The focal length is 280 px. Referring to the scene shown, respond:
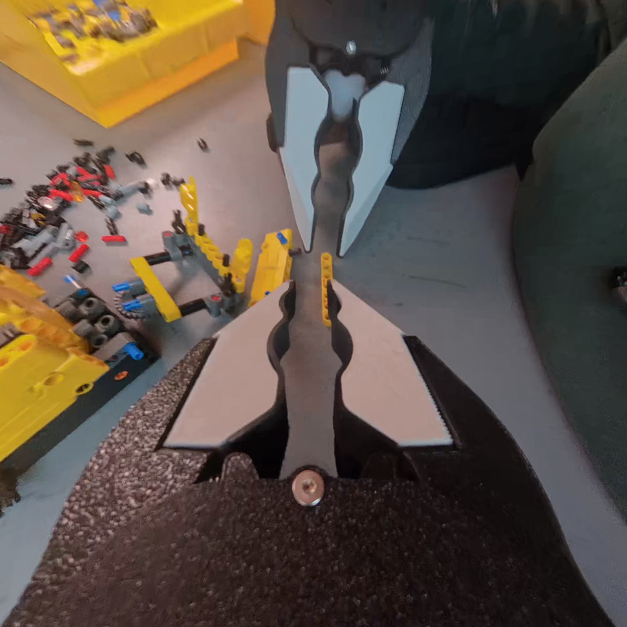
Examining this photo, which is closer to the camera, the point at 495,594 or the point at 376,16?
the point at 495,594

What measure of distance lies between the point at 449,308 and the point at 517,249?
0.074 meters

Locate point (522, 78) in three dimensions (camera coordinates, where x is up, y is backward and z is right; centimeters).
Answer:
(19.6, -22.8, 17.4)

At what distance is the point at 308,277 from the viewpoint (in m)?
0.204

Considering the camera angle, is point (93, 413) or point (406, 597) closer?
point (406, 597)

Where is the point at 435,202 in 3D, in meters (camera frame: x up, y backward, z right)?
(0.097, -0.240, 0.107)

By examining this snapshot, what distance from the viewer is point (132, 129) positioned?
10.89 inches

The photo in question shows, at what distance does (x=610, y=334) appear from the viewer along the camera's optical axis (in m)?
0.142

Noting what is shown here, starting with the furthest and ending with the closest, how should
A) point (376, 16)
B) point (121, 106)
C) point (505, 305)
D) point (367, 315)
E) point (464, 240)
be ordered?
point (121, 106)
point (464, 240)
point (505, 305)
point (376, 16)
point (367, 315)

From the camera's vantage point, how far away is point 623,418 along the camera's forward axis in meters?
0.133

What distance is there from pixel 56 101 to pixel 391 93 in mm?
358

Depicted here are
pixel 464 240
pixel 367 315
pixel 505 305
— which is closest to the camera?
pixel 367 315

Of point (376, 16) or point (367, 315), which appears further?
point (376, 16)

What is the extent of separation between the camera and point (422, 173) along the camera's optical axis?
236 mm

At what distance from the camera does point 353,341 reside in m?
0.095

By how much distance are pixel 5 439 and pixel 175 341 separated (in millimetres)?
82

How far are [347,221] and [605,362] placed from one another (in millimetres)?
160

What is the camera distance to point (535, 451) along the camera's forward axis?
0.154m

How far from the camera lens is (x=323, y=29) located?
0.489ft

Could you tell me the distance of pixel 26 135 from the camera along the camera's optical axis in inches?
10.59

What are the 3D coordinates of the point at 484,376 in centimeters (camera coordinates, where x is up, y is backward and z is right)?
(-4.0, -17.3, 10.8)

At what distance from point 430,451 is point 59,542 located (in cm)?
7.4

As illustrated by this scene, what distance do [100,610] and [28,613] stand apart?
1.2cm
